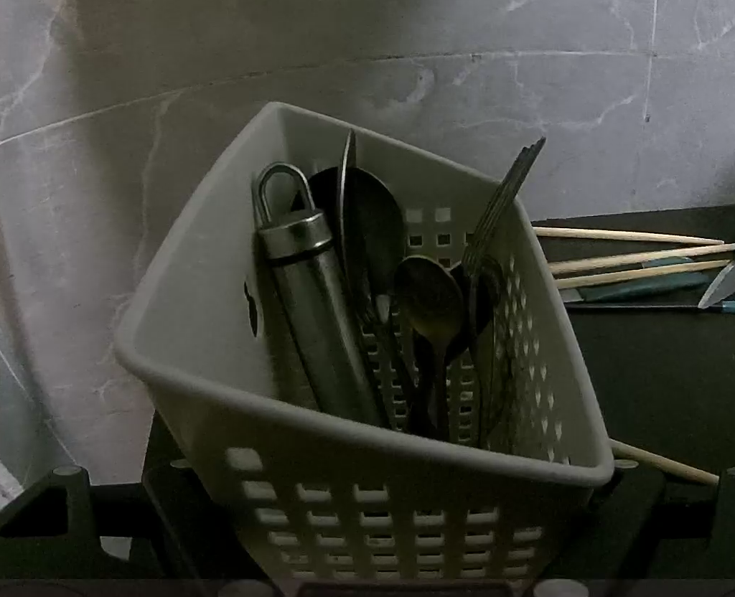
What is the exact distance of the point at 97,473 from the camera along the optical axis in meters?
0.581

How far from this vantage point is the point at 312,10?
321 millimetres

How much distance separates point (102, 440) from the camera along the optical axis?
1.786 feet

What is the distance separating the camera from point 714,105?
1.240 ft

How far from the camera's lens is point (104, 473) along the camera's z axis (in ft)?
1.906

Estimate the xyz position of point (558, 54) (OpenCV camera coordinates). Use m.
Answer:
(0.139, -0.182, 0.351)

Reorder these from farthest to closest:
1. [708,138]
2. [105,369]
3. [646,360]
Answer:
1. [105,369]
2. [708,138]
3. [646,360]

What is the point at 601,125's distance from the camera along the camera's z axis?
386 mm

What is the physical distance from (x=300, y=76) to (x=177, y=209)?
140 millimetres

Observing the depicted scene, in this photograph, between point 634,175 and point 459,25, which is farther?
point 634,175

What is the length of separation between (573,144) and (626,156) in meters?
0.054

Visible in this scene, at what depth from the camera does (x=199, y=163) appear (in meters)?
0.378

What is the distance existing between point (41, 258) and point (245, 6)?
0.270 metres

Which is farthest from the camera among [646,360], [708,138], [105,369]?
[105,369]

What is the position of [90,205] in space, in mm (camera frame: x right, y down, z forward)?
(-221, -74, 383)

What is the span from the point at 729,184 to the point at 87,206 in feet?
1.885

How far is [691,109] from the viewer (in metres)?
0.381

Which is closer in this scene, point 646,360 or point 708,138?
point 646,360

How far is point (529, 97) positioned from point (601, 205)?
12.3 cm

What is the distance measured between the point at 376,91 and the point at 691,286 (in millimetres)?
269

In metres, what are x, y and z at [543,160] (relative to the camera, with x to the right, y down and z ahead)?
(0.139, -0.110, 0.402)

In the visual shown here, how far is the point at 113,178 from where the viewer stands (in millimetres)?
373

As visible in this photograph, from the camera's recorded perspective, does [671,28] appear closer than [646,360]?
No
